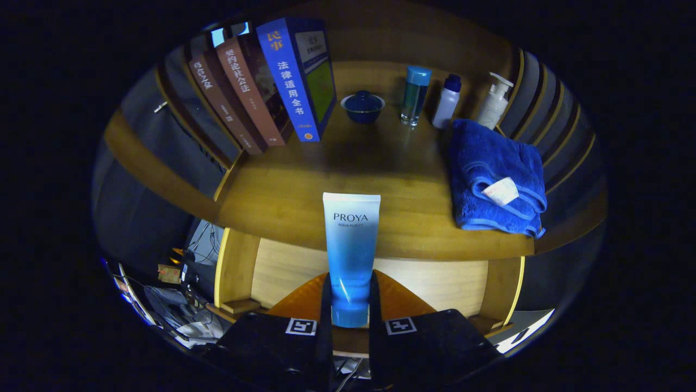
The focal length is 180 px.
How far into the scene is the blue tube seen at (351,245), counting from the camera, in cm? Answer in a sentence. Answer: The distance between the camera and the blue tube seen at (351,245) comes out to 10.3 cm.
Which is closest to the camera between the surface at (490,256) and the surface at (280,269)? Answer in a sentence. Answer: Comparing how far the surface at (490,256) and the surface at (280,269) are from the camera, the nearer is the surface at (490,256).
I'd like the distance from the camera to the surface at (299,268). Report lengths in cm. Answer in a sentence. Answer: Judging by eye, the surface at (299,268) is 30.4 cm from the camera.
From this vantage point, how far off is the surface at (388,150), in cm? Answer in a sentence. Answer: In camera coordinates, the surface at (388,150) has a depth of 26.6 cm.
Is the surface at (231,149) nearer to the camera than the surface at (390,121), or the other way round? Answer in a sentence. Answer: From the camera's viewpoint, the closer of the surface at (390,121) and the surface at (231,149) is the surface at (231,149).
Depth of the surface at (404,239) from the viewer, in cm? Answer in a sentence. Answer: The surface at (404,239) has a depth from the camera of 20.3 cm.
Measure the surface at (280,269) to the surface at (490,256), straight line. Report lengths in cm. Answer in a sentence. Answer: The straight-line distance between the surface at (280,269) and the surface at (490,256) is 35.6 cm.
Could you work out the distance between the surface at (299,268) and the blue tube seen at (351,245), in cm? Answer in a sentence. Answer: A string stretched from the surface at (299,268) to the blue tube seen at (351,245) would measure 25.0 cm.
